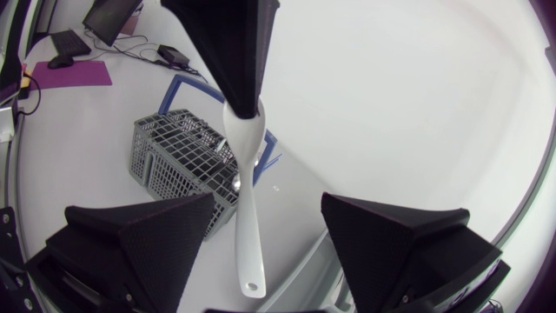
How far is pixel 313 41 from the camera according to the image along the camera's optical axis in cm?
72.2

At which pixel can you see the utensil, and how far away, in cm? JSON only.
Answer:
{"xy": [246, 188], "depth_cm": 11.0}

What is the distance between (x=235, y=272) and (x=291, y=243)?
0.554 feet

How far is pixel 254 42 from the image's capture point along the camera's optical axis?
8.0cm

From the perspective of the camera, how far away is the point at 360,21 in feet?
2.007

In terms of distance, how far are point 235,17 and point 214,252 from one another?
344 millimetres

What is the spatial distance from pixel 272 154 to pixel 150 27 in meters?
1.674

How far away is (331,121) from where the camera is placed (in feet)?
2.436

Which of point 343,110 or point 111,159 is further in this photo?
point 343,110

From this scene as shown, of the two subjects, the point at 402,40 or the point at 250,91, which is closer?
the point at 250,91

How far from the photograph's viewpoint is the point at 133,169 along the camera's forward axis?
310 mm

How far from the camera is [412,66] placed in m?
0.550

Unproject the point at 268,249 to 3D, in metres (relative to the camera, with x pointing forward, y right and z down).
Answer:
(0.372, -0.003, 0.213)

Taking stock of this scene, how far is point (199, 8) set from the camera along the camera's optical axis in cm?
7.1

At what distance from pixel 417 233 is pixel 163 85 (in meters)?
0.863

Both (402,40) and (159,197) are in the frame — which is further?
(402,40)

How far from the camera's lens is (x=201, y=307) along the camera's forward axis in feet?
0.670

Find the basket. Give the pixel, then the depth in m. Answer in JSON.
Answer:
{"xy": [178, 156], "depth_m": 0.286}

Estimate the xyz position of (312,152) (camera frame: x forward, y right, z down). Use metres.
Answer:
(0.799, 0.173, 0.025)
